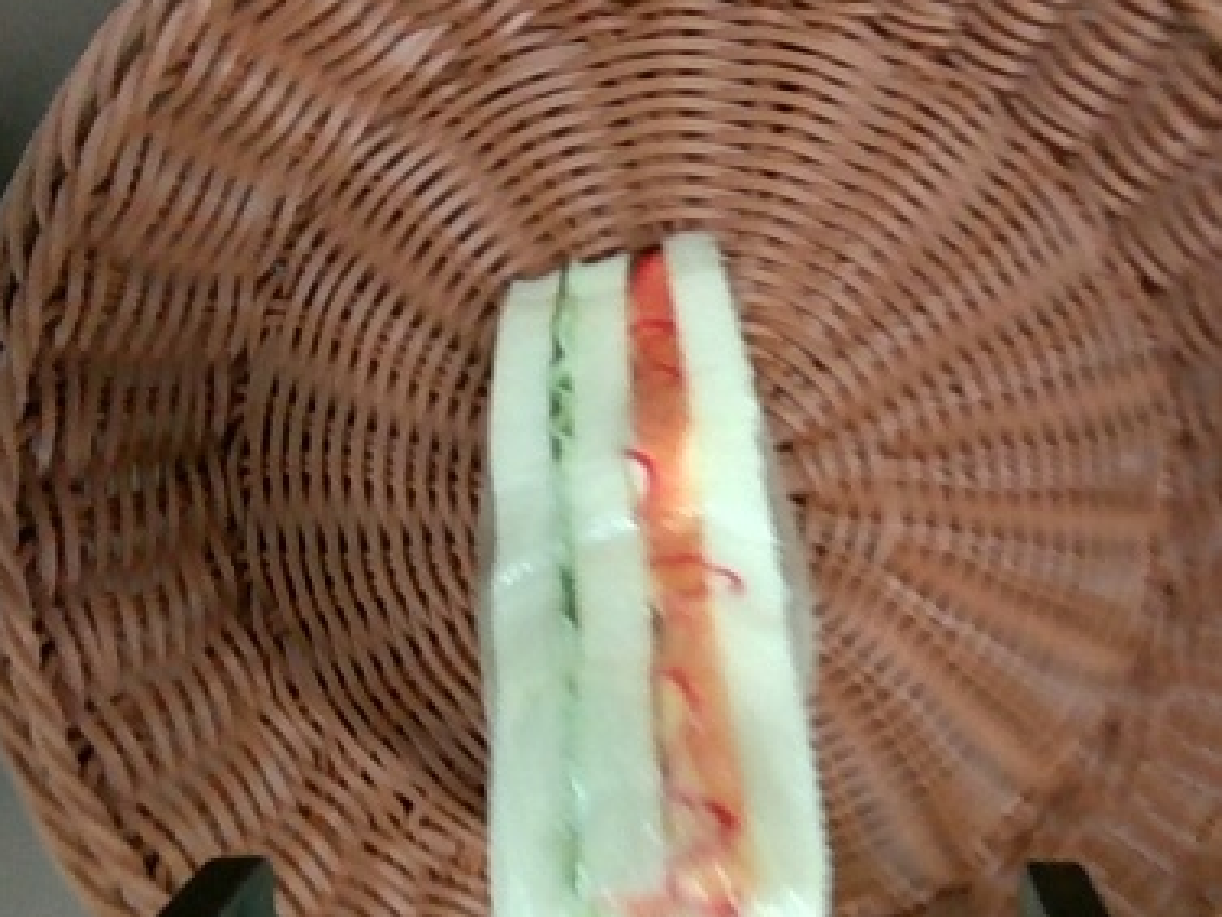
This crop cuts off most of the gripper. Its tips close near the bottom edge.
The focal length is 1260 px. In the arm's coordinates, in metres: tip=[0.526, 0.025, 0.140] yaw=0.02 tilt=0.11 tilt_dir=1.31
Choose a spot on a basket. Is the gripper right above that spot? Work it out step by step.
Basket: at (1168, 268)
Spot straight below the gripper: (661, 826)
Offset right in the image ≈ 0.110 m
Offset up in the image ≈ 0.089 m
Image right, in the arm's axes = (cos(yaw), sin(yaw)) = (cos(0.02), sin(0.02)) = (1.000, 0.020)
Image up, in the arm's axes = (-sin(yaw), cos(yaw)) = (-0.020, 1.000)
Move = offset right × image right + offset up × image up = 0.110 × (1.000, 0.020) + 0.089 × (-0.020, 1.000) = (0.108, 0.091) m
Target = tip + move = (0.526, 0.025) + (0.108, 0.091) = (0.634, 0.116) m
Length of the move = √(0.108² + 0.091²) = 0.141 m
Lined up (within 0.02 m)? 0.141 ≥ 0.02, so no
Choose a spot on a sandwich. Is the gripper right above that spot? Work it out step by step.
Sandwich: at (658, 658)
Spot straight below the gripper: (661, 826)
Offset right in the image ≈ -0.001 m
Offset up in the image ≈ 0.021 m
Image right, in the arm's axes = (cos(yaw), sin(yaw)) = (cos(0.02), sin(0.02)) = (1.000, 0.020)
Image up, in the arm's axes = (-sin(yaw), cos(yaw)) = (-0.020, 1.000)
Move = offset right × image right + offset up × image up = -0.001 × (1.000, 0.020) + 0.021 × (-0.020, 1.000) = (-0.001, 0.021) m
Target = tip + move = (0.526, 0.025) + (-0.001, 0.021) = (0.525, 0.046) m
Length of the move = √((-0.001)² + 0.021²) = 0.021 m
Lined up (within 0.02 m)? 0.021 ≥ 0.02, so no
